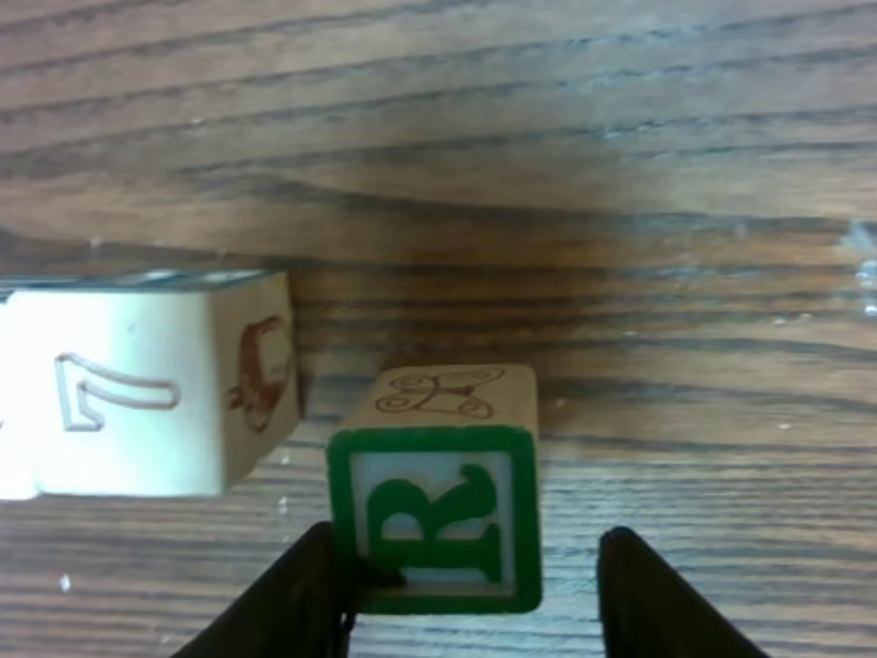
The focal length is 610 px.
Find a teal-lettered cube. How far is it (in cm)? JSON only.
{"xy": [434, 447], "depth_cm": 7.7}
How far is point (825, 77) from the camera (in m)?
0.098
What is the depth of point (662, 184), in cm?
10.3
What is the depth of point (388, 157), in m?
0.105
